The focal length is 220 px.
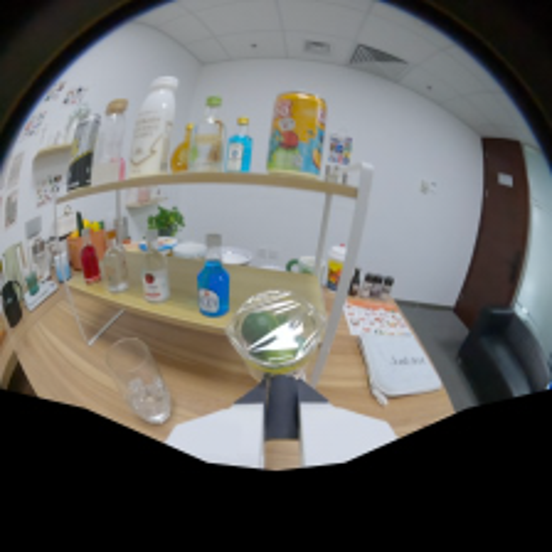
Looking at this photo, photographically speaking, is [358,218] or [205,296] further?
[205,296]

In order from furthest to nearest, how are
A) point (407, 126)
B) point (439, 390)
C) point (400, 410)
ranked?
1. point (407, 126)
2. point (439, 390)
3. point (400, 410)

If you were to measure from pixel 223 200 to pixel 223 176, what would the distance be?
196.9 centimetres

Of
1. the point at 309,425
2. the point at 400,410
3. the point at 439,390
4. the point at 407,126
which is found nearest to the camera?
the point at 309,425

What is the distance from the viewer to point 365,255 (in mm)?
2045

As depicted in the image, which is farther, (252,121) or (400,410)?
(252,121)

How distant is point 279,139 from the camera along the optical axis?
16.9cm

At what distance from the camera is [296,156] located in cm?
17.1

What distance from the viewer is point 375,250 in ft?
6.60

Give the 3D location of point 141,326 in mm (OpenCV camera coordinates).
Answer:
(-321, 117, 433)

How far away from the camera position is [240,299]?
0.999 feet

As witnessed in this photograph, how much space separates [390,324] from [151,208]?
6.059 ft

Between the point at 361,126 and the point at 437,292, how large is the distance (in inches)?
81.83

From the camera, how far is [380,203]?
71.55 inches

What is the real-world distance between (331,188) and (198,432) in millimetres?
188

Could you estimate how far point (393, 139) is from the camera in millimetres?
1525

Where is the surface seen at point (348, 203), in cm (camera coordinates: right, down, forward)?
(67.9, -69.6, 185.6)

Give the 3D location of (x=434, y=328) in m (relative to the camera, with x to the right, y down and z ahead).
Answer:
(1.684, 0.547, 1.773)

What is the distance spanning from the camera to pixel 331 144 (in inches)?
64.50

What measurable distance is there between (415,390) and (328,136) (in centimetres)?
199.8

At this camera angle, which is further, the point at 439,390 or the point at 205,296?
the point at 439,390

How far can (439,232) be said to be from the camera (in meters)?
1.83

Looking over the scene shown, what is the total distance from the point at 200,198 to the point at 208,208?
0.434 feet
